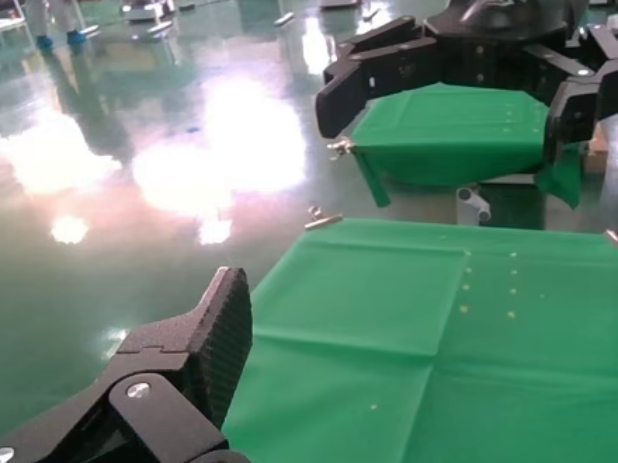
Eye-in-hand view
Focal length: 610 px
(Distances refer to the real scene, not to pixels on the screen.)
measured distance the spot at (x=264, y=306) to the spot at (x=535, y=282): 45.1 cm
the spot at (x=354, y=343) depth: 90.0 cm
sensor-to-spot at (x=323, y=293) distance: 102.0 cm
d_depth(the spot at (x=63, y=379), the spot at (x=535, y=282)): 122.1 cm
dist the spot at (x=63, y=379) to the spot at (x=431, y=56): 215.2 cm
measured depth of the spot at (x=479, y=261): 104.6 cm
